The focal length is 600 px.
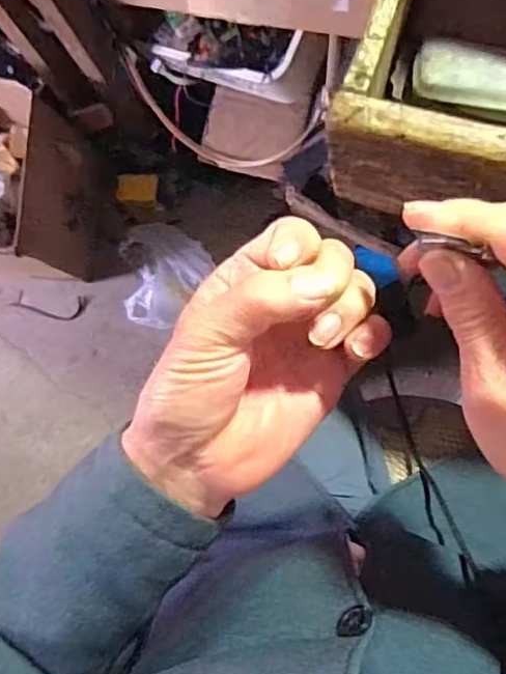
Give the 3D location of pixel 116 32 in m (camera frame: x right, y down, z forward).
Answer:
(-0.191, -0.428, 0.887)

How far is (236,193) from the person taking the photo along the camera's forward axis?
3.731 ft

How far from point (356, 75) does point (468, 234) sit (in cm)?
16.9

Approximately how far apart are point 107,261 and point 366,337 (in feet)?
3.102

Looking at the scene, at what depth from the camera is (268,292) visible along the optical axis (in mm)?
239

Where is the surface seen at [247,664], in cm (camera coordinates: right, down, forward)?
(-0.2, 15.5, 27.2)

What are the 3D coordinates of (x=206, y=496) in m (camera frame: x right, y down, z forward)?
(-0.021, 0.077, 0.279)

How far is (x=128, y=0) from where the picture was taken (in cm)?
81.0

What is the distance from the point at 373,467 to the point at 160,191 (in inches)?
29.25

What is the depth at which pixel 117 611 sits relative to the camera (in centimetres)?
29.8

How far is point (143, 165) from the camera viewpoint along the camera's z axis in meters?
1.083

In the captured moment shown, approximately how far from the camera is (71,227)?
42.41 inches

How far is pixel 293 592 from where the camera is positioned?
1.144 ft

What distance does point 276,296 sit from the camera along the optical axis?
0.239 meters

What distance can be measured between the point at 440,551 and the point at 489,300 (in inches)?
10.51

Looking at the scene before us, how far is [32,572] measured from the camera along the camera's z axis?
30.2cm

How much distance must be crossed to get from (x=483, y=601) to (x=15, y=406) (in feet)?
3.092

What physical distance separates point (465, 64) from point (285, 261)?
0.220m
